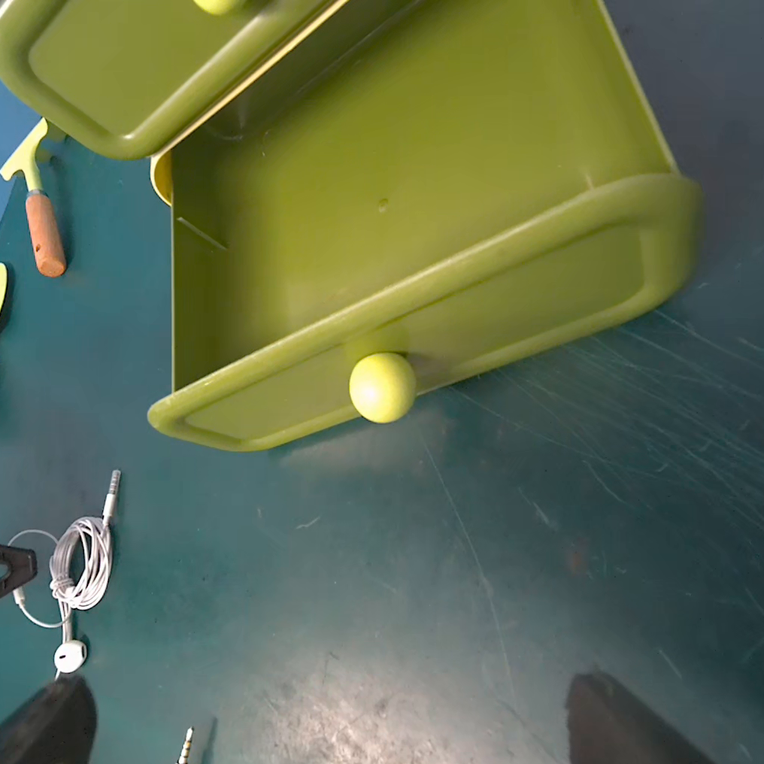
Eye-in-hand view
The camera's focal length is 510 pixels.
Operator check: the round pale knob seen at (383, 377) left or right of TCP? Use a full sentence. The round pale knob seen at (383, 377) lies to the gripper's right.
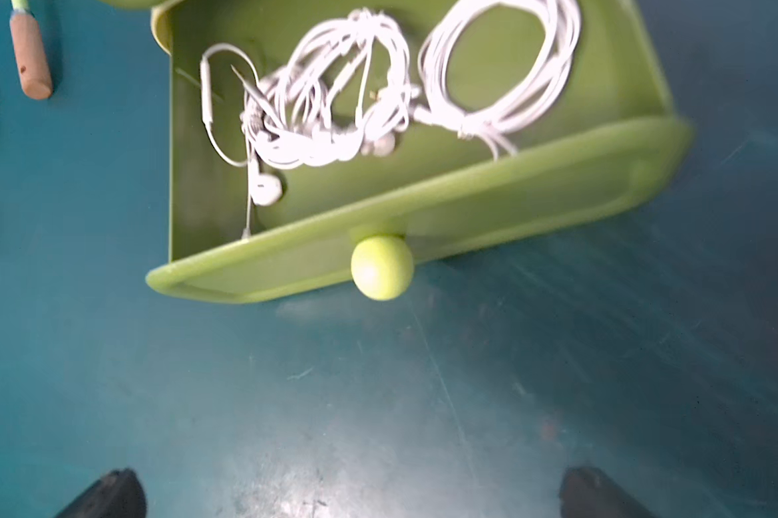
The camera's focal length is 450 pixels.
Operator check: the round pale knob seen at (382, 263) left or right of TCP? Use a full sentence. The round pale knob seen at (382, 263) lies to the gripper's right.
